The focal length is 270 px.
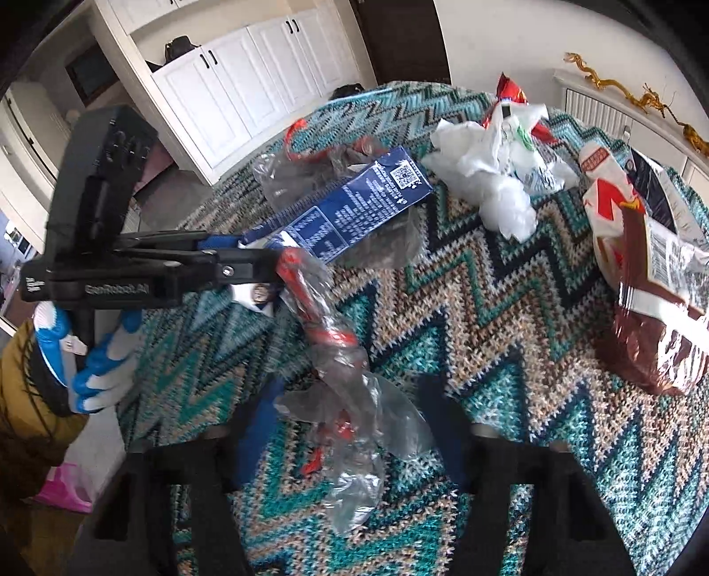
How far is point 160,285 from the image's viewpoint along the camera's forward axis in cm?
8.8

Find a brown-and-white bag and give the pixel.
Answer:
(643, 284)

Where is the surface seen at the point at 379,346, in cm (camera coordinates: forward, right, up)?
(13.1, 1.5, -1.8)

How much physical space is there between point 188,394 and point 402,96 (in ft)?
1.422

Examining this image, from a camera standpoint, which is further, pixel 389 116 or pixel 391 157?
pixel 389 116

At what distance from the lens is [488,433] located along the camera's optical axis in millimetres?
72

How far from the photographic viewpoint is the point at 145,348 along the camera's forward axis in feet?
0.605

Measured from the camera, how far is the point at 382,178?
14.0cm

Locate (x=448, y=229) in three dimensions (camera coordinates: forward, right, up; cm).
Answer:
(15.6, 6.1, 4.9)

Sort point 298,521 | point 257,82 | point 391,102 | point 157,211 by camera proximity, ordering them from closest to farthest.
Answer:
1. point 298,521
2. point 391,102
3. point 257,82
4. point 157,211

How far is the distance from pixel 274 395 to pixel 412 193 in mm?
130

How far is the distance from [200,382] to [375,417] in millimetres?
115

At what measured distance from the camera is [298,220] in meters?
0.144

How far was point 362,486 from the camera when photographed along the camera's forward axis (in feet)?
0.307

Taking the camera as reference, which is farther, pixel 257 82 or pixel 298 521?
pixel 257 82

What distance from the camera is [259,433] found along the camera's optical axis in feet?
0.291

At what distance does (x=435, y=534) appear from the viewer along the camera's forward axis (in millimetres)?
79

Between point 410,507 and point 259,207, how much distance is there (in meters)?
0.249
